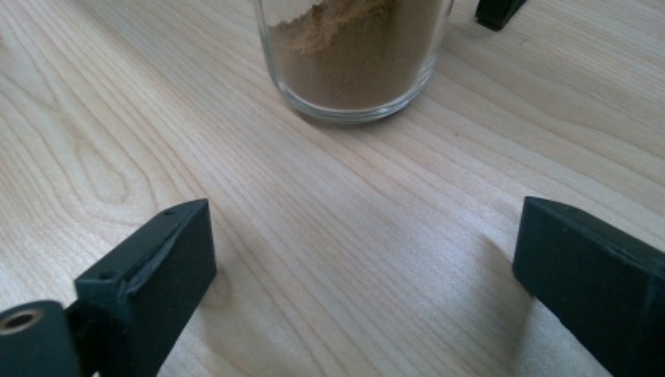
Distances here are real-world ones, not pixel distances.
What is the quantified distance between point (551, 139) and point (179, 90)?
17.9 centimetres

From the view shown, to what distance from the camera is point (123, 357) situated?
5.8cm

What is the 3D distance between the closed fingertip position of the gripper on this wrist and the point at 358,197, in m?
0.03

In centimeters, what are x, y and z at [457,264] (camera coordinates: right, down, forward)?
(4.7, 2.9, 12.8)

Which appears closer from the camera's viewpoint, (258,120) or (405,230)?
(405,230)

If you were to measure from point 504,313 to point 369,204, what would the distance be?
0.203 ft

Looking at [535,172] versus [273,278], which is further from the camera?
[535,172]

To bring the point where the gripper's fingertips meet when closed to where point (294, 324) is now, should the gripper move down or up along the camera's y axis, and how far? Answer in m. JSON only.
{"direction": "down", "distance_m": 0.040}

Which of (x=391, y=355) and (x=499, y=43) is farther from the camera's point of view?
(x=499, y=43)

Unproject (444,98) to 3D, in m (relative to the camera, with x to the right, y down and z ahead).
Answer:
(0.055, -0.044, 0.168)

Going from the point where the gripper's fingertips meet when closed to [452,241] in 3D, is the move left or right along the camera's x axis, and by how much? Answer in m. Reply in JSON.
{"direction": "right", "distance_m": 0.038}

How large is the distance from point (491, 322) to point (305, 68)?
11.6cm

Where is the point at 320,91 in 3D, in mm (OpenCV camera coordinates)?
(-5, -40, 142)

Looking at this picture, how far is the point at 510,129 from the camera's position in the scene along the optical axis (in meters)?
0.16

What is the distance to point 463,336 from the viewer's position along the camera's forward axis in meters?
0.12

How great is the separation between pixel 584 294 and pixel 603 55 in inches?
6.77

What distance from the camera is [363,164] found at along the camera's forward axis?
149 millimetres

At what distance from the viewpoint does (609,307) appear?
0.07m

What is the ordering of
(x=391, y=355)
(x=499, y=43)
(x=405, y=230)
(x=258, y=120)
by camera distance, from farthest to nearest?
1. (x=499, y=43)
2. (x=258, y=120)
3. (x=405, y=230)
4. (x=391, y=355)

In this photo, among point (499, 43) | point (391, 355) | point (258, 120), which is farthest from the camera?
point (499, 43)

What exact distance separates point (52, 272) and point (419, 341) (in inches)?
5.30

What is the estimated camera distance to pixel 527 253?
0.307 ft

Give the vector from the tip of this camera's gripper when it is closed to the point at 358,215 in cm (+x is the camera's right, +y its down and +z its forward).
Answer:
(0.2, 0.4, 2.5)

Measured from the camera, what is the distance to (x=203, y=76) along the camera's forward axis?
0.17 m

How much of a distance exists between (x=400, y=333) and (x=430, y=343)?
10mm

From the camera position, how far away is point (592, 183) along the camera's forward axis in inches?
5.71

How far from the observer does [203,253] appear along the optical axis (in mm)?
86
